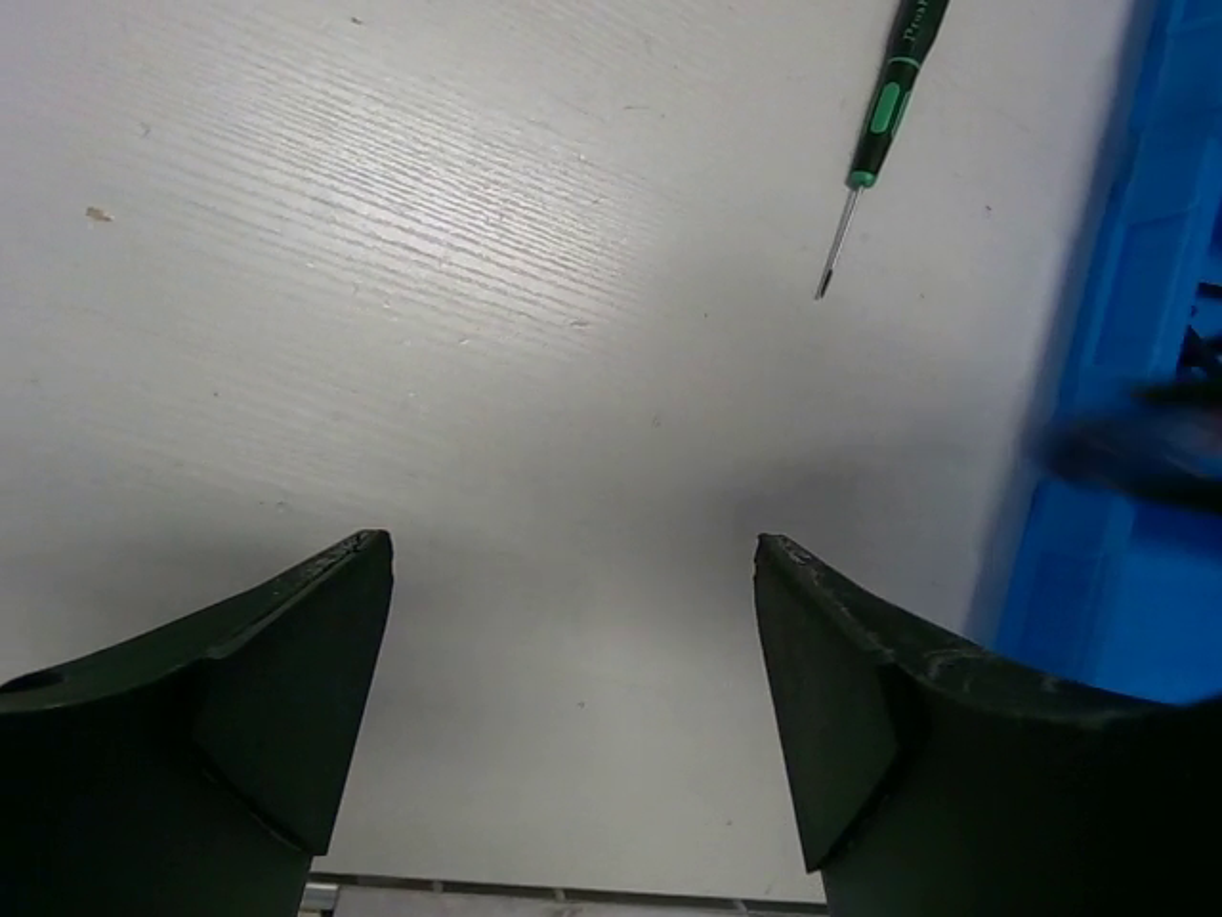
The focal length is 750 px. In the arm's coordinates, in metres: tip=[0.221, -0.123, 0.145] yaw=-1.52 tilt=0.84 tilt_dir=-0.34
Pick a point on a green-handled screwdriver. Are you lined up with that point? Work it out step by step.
Green-handled screwdriver: at (905, 67)
Where the gripper would land, going straight down: (441, 468)
Offset right in the image ≈ 0.186 m
Offset up in the image ≈ 0.156 m
Image right, in the arm's axes = (cos(yaw), sin(yaw)) = (cos(-1.52), sin(-1.52)) = (0.051, -0.999)
Image up, in the arm's axes = (-sin(yaw), cos(yaw)) = (0.999, 0.051)
Move = offset right · image right + offset up · image up = 0.186 · (0.051, -0.999) + 0.156 · (0.999, 0.051) = (0.165, -0.178) m
New position = tip + move = (0.221, -0.123) + (0.165, -0.178) = (0.386, -0.301) m
Length of the move = √(0.165² + (-0.178)²) = 0.243 m
Lined up (within 0.02 m)? 0.243 ≥ 0.02, so no
